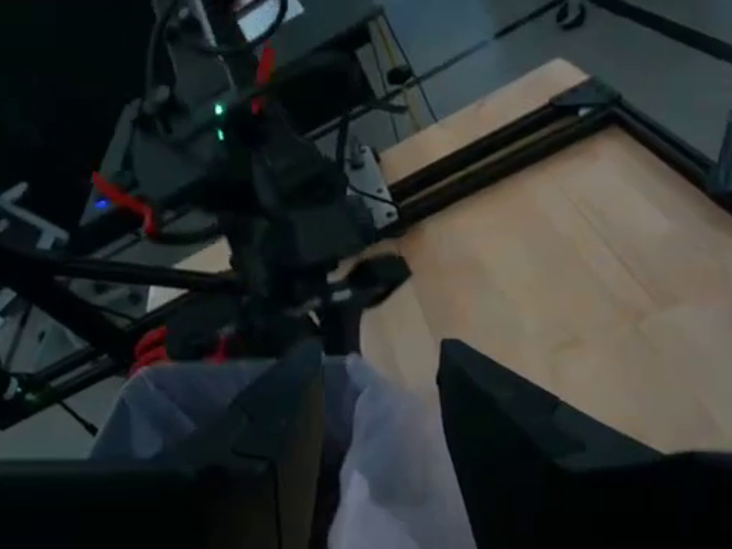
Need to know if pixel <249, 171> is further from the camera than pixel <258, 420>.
yes
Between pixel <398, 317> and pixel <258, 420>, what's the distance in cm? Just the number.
56.6
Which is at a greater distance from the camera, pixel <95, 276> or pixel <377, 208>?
pixel <377, 208>
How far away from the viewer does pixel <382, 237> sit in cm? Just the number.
71.7
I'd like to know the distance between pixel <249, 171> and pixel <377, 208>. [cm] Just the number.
38.7
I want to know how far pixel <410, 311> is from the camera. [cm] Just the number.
62.9
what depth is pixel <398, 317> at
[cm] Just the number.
62.9
